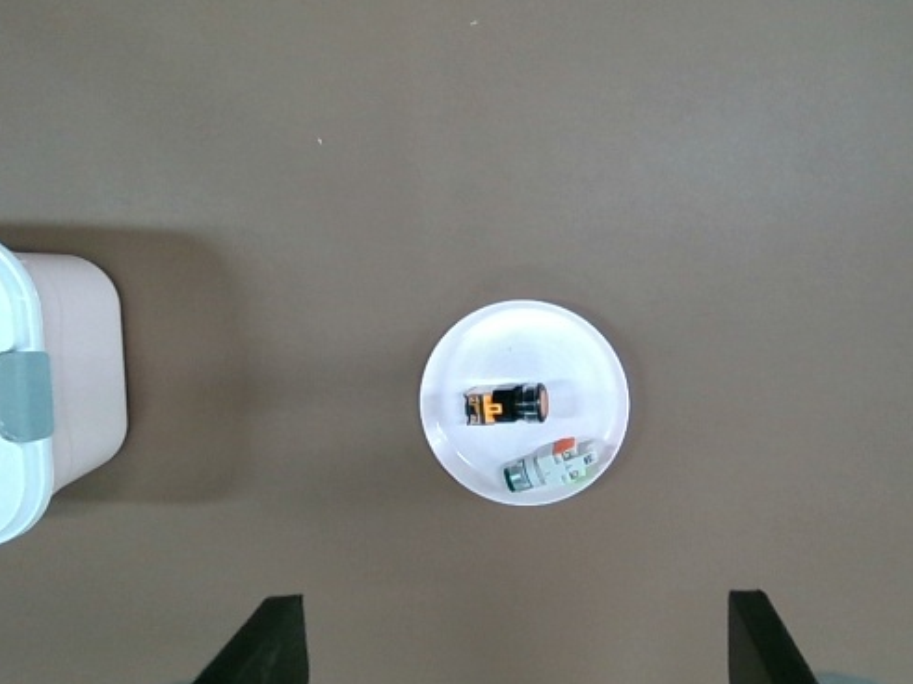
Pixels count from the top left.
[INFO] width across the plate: 19cm
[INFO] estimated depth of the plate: 64cm
